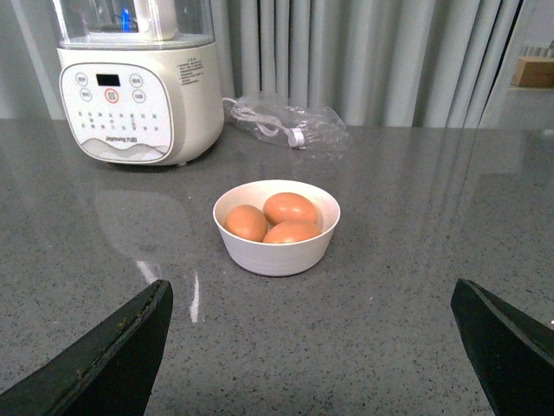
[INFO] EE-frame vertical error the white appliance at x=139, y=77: 2 mm up
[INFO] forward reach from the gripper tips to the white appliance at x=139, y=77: 373 mm
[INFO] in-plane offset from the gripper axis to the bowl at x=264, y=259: 20 mm left, 111 mm down
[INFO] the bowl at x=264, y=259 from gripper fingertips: 193 mm
